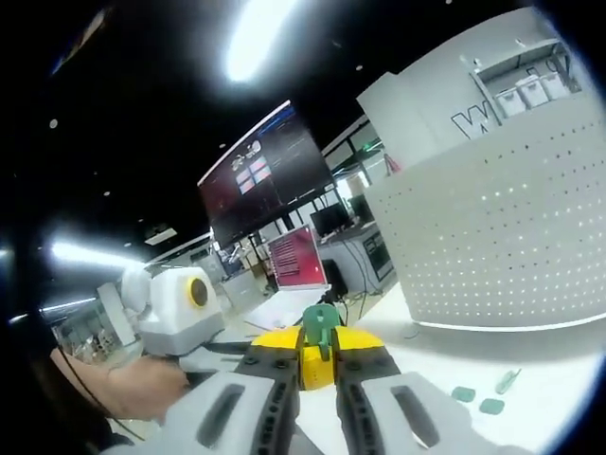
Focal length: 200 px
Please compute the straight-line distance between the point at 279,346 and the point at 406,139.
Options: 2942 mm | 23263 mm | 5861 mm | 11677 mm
2942 mm
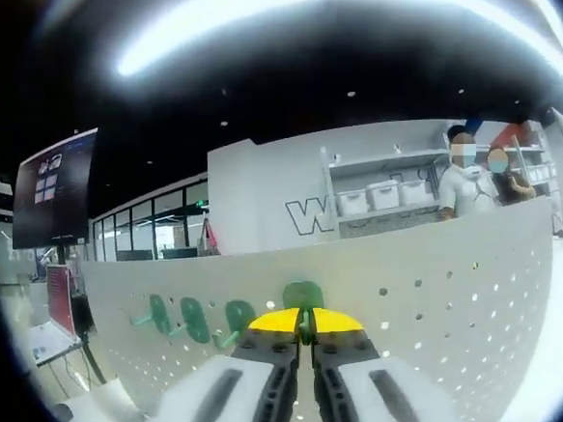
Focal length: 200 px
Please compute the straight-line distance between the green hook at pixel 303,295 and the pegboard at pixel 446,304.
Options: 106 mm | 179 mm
106 mm
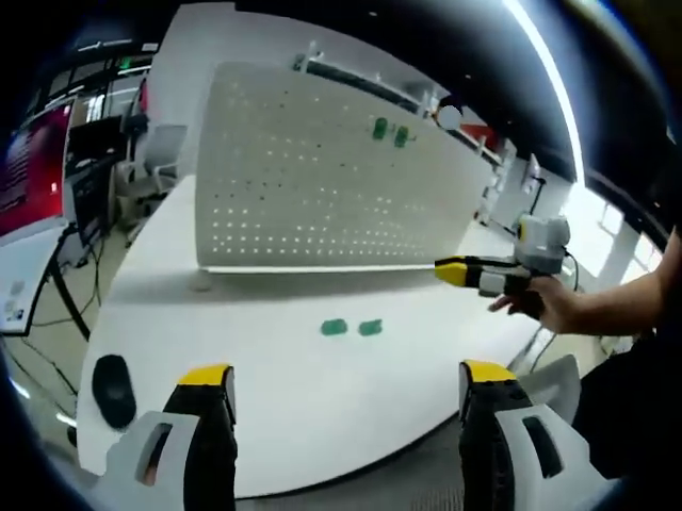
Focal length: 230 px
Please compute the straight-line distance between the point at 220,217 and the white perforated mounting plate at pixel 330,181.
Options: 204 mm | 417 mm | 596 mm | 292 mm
204 mm
